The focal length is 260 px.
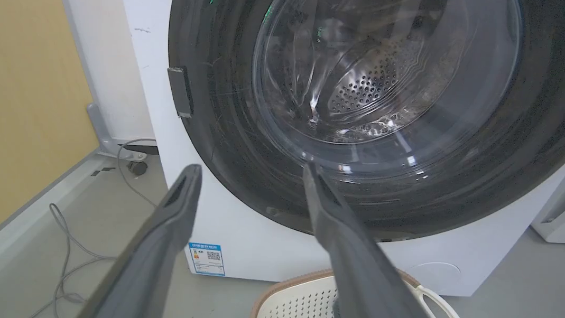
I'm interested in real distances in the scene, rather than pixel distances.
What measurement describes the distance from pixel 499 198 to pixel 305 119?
28.3 cm

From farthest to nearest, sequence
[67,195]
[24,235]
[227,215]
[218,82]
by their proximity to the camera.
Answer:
[67,195] > [24,235] > [227,215] > [218,82]

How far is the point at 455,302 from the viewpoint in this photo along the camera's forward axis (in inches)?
23.09

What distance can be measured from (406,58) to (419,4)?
0.067 metres

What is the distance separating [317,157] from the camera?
41.8 centimetres

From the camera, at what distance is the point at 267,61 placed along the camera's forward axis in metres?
0.339

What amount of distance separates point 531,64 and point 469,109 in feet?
0.262

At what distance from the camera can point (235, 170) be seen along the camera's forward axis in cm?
37.4

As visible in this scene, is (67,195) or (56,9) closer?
(56,9)

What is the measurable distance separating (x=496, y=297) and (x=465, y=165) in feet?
1.471

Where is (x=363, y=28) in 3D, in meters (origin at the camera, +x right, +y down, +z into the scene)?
(0.102, -0.167, 0.335)

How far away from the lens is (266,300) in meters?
0.423

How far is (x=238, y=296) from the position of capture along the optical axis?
22.58 inches

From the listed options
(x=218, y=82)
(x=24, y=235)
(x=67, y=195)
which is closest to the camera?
(x=218, y=82)

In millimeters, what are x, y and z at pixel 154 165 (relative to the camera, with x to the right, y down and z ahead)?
(-508, 27, 981)

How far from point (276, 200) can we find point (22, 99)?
0.792 meters

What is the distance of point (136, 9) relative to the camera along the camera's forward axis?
0.934 ft

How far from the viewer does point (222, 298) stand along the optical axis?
56.8cm

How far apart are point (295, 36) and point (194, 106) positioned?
0.157 meters

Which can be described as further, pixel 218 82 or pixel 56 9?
pixel 56 9

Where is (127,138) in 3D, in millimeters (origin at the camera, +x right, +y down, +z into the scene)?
(-641, -83, 1006)

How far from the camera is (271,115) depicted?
380 millimetres

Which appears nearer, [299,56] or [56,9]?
[299,56]
